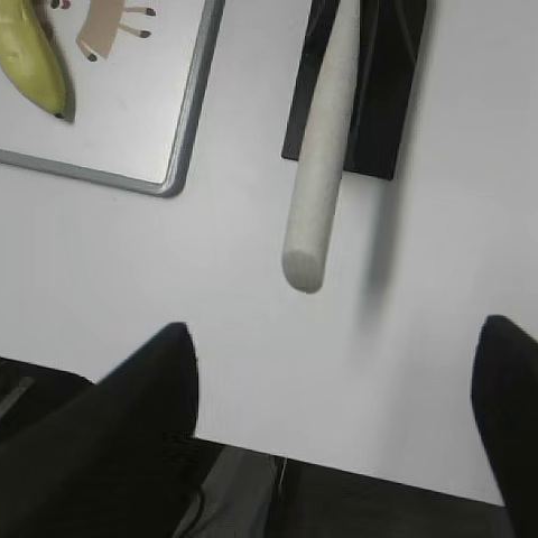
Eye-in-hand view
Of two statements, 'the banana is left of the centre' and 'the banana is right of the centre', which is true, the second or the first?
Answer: The first.
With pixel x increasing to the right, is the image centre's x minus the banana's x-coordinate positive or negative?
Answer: Positive.
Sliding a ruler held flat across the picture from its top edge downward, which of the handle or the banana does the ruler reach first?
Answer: The banana.
